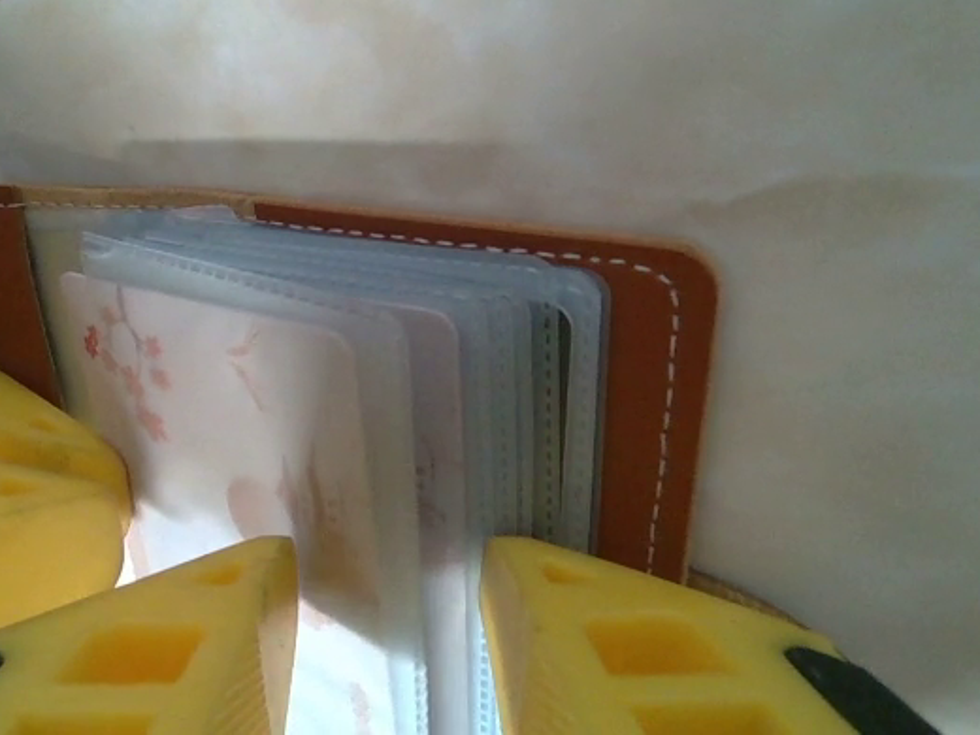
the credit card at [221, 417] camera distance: 0.097 m
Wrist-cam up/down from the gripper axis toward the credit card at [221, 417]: Up
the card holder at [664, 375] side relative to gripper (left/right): Right
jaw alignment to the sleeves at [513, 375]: Right 0.013 m; up 0.029 m
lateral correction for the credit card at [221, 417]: Left
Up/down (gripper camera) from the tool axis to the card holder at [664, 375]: Up
